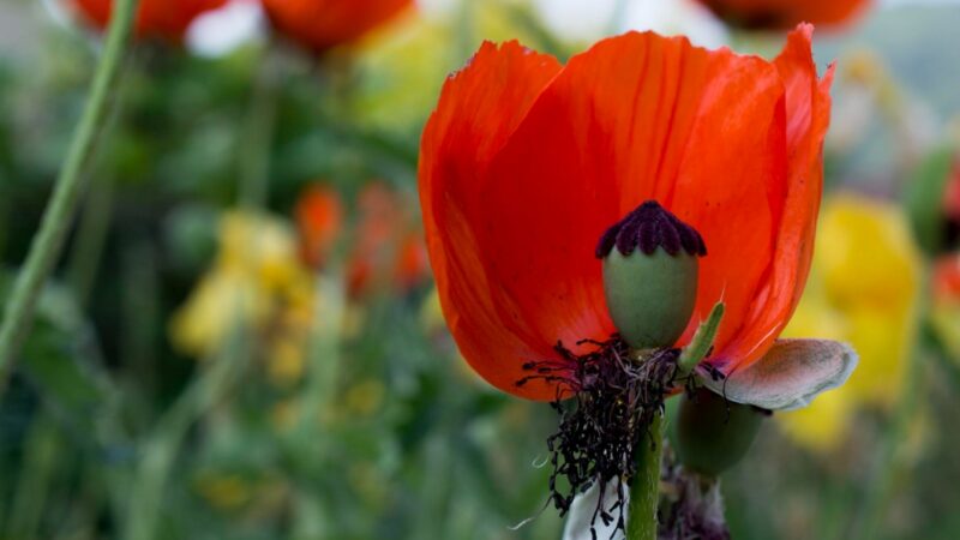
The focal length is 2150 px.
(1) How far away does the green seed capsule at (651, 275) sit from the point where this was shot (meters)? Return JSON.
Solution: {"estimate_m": 0.417}
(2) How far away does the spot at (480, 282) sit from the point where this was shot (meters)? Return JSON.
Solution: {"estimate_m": 0.441}
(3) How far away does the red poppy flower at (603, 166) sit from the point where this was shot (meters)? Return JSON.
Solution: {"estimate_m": 0.447}
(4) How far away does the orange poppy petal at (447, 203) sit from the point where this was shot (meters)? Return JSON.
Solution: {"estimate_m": 0.434}
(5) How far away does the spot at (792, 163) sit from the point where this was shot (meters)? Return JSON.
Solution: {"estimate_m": 0.431}
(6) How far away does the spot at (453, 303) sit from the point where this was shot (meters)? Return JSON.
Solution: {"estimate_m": 0.434}
